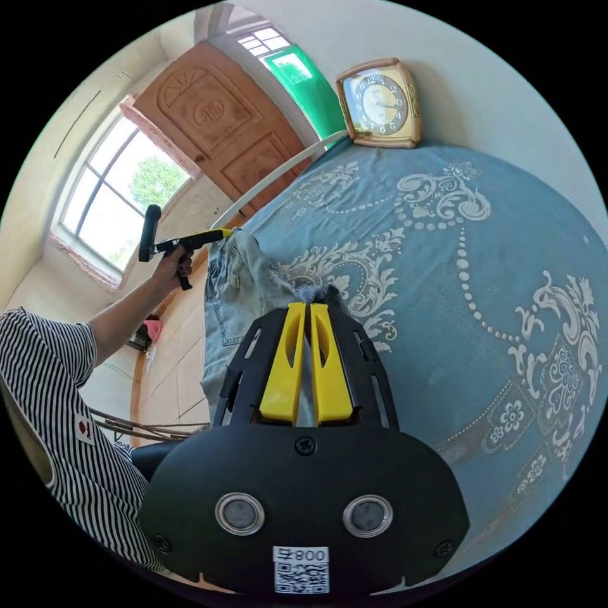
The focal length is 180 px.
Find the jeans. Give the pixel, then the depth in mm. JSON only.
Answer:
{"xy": [234, 297], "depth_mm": 460}

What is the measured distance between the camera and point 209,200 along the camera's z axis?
228.4cm

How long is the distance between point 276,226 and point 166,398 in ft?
7.57

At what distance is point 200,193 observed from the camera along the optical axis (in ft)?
7.06

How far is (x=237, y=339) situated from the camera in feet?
1.29

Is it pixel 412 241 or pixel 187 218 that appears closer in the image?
pixel 412 241

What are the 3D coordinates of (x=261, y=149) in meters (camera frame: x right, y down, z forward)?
(-0.425, -1.637, 1.375)

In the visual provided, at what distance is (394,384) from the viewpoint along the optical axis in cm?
21.3

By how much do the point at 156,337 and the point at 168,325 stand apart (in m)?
0.51

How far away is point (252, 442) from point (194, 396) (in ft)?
5.93

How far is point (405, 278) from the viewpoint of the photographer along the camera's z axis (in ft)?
0.90

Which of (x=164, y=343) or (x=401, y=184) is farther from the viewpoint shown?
(x=164, y=343)

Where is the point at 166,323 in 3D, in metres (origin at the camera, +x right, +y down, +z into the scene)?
(-2.544, 0.283, 2.733)

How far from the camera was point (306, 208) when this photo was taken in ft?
1.83

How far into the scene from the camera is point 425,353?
0.683 feet

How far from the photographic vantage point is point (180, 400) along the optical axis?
4.733 feet

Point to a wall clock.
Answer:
(380, 104)

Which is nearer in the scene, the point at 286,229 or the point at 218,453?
the point at 218,453

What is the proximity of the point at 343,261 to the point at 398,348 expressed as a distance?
20.8 cm
